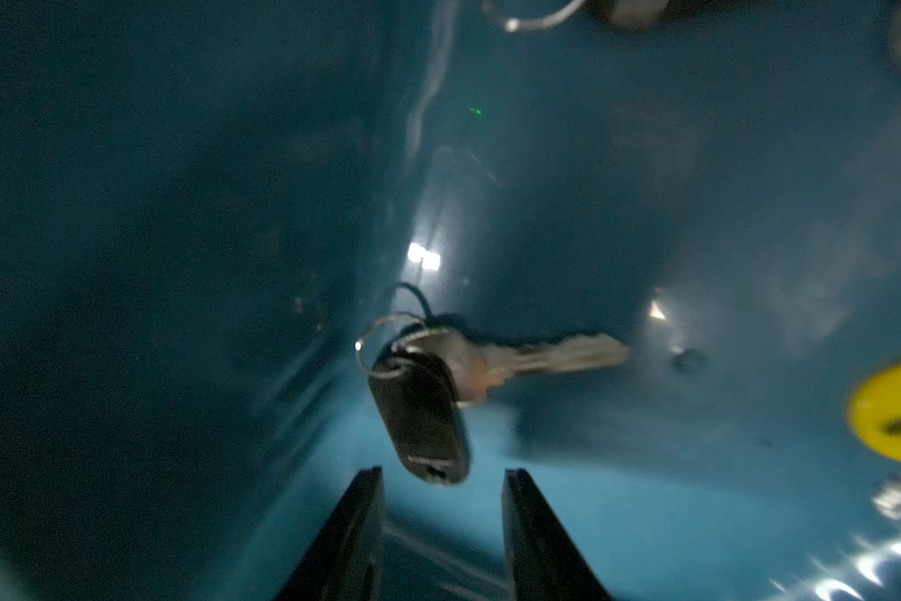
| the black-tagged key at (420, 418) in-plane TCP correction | left 0.9 cm / up 1.3 cm |
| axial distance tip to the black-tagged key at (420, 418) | 0.8 cm |
